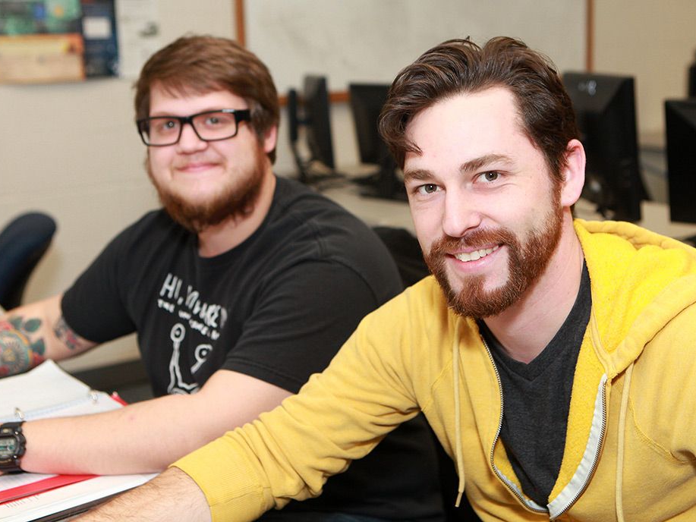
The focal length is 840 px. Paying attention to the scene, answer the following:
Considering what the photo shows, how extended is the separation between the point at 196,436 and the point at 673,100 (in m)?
1.74

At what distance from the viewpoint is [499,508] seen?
1241 mm

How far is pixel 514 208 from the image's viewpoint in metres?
1.08

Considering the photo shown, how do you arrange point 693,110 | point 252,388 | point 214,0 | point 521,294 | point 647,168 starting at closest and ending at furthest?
point 521,294 → point 252,388 → point 693,110 → point 214,0 → point 647,168

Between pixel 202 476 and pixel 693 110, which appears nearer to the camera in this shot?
pixel 202 476

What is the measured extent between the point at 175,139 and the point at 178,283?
291mm

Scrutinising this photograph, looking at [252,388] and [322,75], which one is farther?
[322,75]

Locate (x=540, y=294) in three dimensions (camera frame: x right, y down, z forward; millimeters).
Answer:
(256, 44, 1116)

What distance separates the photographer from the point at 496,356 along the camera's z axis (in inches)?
46.9

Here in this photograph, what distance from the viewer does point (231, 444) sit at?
124cm

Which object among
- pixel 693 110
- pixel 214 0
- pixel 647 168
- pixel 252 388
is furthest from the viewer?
pixel 647 168

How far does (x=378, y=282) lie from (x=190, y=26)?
97.8 inches

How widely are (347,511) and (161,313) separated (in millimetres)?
571

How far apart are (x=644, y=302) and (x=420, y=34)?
3401 mm

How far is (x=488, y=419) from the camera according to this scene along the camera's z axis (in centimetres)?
117

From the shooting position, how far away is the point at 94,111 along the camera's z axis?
356cm

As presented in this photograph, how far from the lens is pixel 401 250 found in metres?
1.84

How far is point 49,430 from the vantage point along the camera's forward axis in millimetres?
1320

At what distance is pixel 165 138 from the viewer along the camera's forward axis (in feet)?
5.63

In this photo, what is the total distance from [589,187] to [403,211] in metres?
0.81

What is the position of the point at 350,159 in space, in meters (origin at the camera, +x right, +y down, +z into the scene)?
(0.01, -0.52, 4.36)

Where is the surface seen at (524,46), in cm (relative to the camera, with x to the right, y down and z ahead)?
(24, -29, 115)

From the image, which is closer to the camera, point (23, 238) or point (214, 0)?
point (23, 238)
